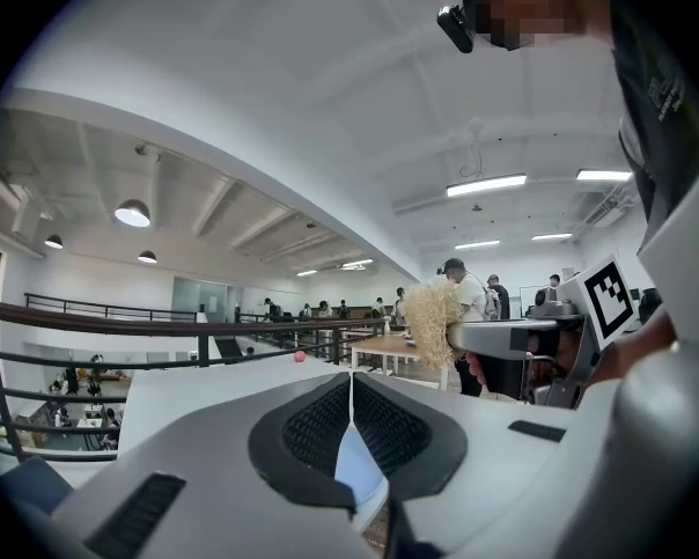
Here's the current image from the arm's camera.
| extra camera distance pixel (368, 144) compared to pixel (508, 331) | 235cm. |
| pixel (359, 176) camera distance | 266cm. |
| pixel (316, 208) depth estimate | 176cm. |
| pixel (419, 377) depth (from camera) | 275cm. |
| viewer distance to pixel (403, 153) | 256cm. |
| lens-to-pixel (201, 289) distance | 499cm. |
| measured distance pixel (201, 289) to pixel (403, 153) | 692cm. |
